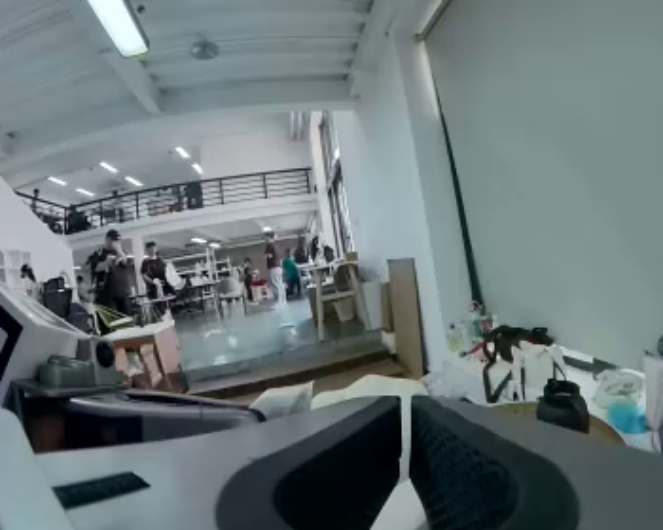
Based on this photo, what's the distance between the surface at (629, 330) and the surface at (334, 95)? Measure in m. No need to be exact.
3.08 m
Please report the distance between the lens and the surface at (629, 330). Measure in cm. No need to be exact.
66 cm
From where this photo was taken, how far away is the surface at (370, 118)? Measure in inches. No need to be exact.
97 in
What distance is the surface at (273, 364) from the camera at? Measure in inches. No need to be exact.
109 in
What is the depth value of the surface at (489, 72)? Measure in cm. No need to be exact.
115 cm
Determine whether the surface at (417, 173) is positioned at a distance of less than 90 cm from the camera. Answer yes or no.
no
